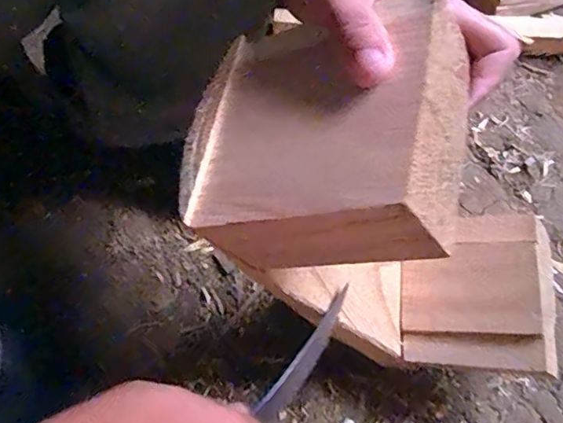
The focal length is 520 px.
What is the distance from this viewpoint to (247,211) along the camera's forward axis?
22.0 cm

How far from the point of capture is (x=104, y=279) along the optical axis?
1.604ft

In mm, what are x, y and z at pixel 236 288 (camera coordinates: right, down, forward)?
(-40, 69, 482)

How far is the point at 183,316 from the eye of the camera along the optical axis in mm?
476

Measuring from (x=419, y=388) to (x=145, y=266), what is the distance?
264 mm

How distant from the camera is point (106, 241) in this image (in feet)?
1.653

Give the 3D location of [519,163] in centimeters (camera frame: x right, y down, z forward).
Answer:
(24.0, -4.9, 51.3)

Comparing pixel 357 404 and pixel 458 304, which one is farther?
pixel 357 404

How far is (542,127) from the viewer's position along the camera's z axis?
528mm

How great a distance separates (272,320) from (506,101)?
13.22 inches

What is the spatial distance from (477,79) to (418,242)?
0.322 feet

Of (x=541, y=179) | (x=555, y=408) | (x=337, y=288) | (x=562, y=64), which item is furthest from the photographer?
(x=562, y=64)

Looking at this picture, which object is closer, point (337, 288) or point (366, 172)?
point (366, 172)

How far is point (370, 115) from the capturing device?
0.684 ft

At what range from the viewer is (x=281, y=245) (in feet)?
0.791

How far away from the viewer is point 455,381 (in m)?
0.431

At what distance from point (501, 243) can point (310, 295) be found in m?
0.164

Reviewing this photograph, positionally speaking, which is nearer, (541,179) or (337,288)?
(337,288)

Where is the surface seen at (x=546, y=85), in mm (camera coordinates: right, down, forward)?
(293, -139, 555)

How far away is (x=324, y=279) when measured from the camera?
32.5 centimetres

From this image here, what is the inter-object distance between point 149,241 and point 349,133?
336mm

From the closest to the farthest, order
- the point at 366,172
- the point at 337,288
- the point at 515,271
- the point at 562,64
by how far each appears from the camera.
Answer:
the point at 366,172 < the point at 337,288 < the point at 515,271 < the point at 562,64

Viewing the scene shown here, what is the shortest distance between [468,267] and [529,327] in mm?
60
